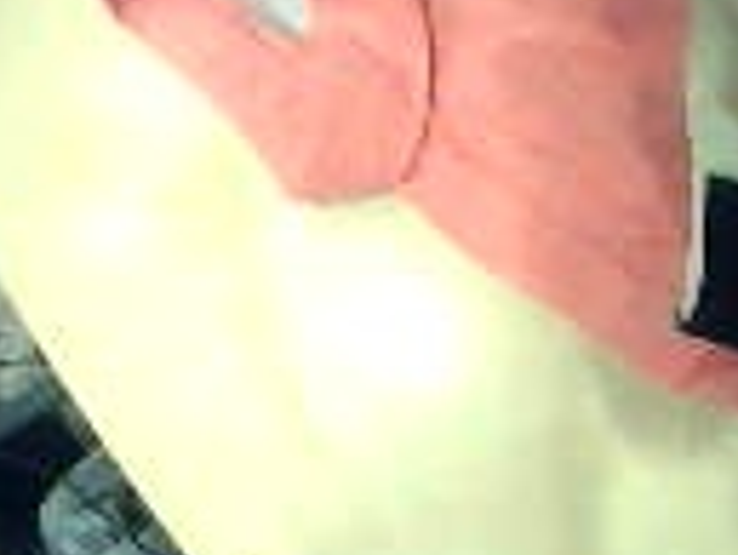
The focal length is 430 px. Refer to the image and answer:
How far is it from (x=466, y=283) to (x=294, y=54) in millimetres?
120

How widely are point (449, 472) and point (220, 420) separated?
5.68 inches

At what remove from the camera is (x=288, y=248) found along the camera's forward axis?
0.21 meters

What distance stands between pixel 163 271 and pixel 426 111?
16.7cm

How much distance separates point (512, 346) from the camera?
0.19m

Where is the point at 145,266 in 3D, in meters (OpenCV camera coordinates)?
(-0.132, -0.012, 0.239)

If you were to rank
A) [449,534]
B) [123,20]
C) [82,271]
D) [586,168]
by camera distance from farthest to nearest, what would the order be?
[82,271]
[449,534]
[123,20]
[586,168]

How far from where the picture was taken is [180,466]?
27.3cm

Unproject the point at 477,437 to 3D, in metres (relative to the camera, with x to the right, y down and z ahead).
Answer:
(0.057, 0.076, 0.207)

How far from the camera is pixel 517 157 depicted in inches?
6.90

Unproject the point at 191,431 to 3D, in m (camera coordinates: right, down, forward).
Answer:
(-0.118, 0.104, 0.260)

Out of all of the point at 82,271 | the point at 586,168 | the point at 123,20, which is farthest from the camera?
the point at 82,271

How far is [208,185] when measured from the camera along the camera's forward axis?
21.7 cm

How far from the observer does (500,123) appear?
0.17 m

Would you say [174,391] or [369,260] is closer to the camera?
[369,260]

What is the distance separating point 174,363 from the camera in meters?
0.25

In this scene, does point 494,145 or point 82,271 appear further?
point 82,271

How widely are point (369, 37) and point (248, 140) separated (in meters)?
0.07

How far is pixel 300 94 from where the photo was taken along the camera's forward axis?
18.0 cm

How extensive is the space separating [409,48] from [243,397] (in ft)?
0.65

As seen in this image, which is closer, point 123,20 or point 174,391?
point 123,20

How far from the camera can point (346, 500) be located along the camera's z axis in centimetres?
23.7

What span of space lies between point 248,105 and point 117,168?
0.10 m
